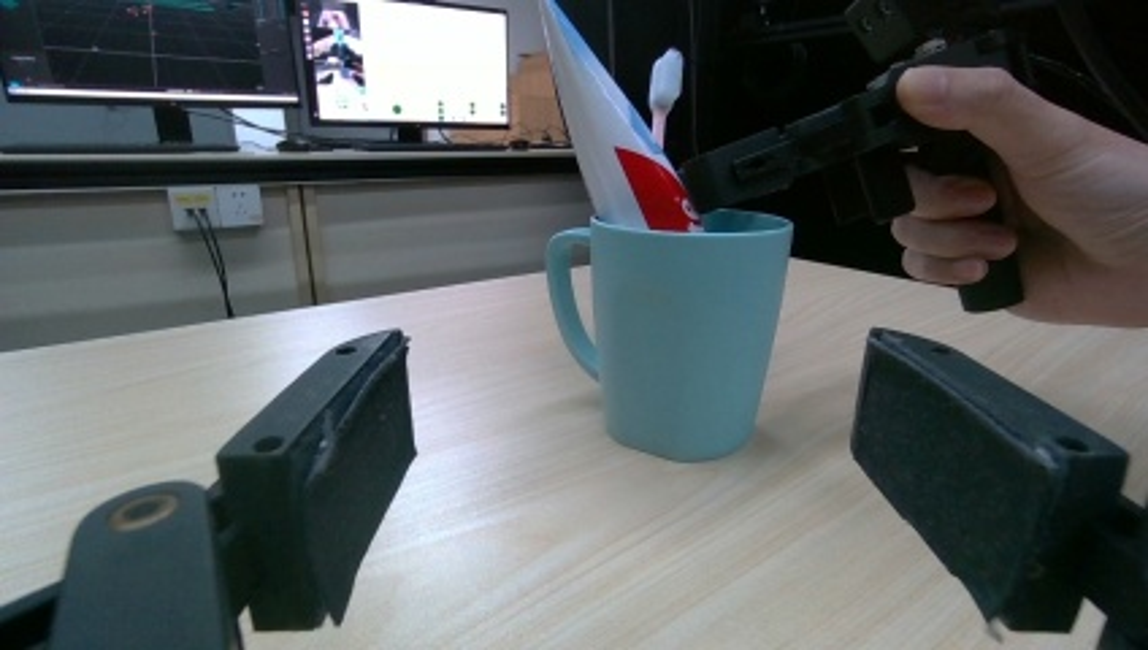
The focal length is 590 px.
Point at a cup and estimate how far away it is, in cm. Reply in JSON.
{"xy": [686, 288], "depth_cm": 22.8}
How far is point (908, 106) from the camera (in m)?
0.21
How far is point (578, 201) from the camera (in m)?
1.82
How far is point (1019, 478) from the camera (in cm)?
6.3
